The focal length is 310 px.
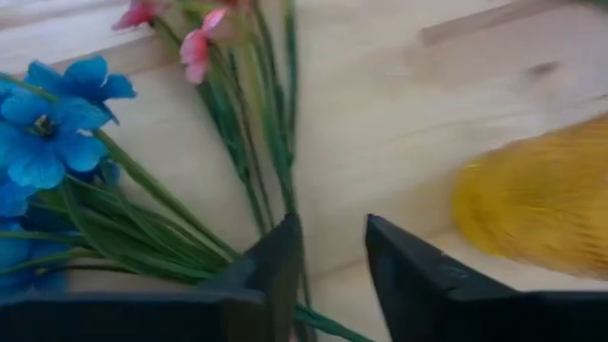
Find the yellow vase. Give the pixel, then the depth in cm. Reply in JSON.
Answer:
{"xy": [537, 205], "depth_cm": 12.2}

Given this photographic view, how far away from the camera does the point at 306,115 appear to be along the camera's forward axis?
7.14 inches

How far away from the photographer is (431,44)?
0.189m

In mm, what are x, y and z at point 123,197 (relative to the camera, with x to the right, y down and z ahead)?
(-97, 12, 162)

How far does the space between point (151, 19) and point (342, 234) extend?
0.172m

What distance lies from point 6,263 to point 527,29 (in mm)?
311

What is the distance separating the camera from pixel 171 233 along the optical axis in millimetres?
164

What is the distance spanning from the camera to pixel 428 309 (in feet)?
0.206

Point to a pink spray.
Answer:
(205,43)

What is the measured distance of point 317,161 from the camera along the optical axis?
0.178 meters

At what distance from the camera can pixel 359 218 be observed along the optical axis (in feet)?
0.573

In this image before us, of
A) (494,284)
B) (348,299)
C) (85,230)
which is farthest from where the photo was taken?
(348,299)

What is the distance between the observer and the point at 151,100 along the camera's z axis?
0.181 m

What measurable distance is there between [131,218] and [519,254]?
193 mm

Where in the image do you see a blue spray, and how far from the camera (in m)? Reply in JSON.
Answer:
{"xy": [52, 128], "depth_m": 0.114}

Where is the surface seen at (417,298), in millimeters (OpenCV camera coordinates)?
(25, 28, 68)

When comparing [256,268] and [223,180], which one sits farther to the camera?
[223,180]

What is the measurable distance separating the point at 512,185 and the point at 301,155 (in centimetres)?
10.5

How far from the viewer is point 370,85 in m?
0.185

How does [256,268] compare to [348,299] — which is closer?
[256,268]
